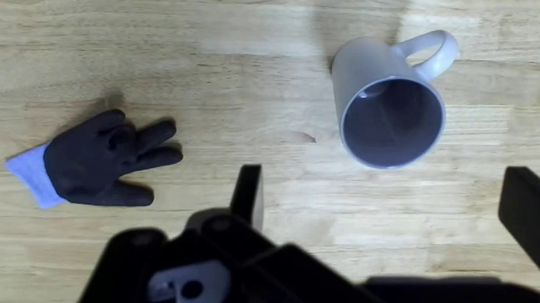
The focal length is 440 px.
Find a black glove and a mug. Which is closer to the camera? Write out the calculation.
Black glove: at (93, 162), depth ≈ 48.1 cm
Mug: at (361, 67), depth ≈ 37.3 cm
Comparison: 37.3 < 48.1
Closer: mug
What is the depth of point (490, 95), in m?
0.487
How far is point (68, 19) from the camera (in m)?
0.426
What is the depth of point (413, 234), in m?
0.577
